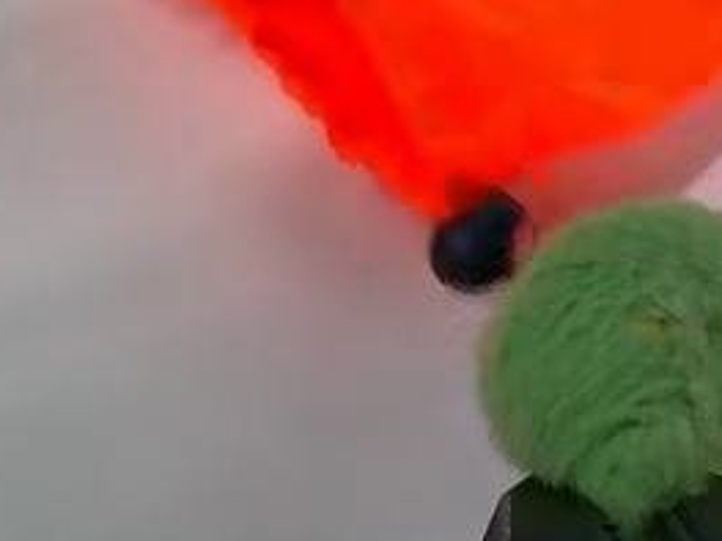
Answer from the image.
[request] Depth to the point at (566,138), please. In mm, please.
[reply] That's 229 millimetres.
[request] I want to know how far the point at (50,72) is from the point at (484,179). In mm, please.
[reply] Around 101 millimetres.
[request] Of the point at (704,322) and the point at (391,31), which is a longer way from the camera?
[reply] The point at (391,31) is further away.
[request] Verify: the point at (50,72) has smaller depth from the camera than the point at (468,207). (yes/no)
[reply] No.
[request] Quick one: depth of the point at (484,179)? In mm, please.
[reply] About 219 millimetres from the camera.
